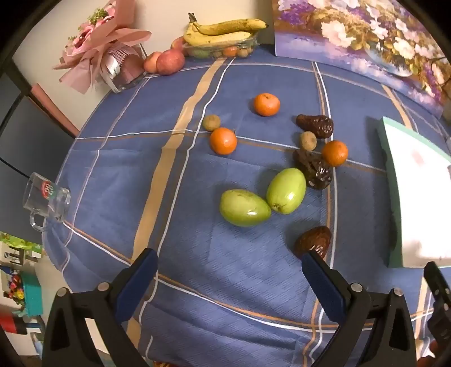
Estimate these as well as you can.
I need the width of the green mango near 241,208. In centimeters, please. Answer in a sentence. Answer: A grasp on the green mango near 241,208 requires a jaw opening of about 3.6 centimeters.
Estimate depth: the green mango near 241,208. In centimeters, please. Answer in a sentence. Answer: Seen from the camera, the green mango near 241,208 lies at a depth of 16.5 centimeters.
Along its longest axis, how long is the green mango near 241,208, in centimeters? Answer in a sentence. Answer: Physically, the green mango near 241,208 is about 5.2 centimeters in length.
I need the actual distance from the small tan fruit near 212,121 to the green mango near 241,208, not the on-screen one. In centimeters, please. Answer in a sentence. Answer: The distance separating the small tan fruit near 212,121 and the green mango near 241,208 is roughly 14.0 centimeters.
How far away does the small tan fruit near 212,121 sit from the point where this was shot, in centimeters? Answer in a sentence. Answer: The distance from the camera to the small tan fruit near 212,121 is 23.0 centimeters.
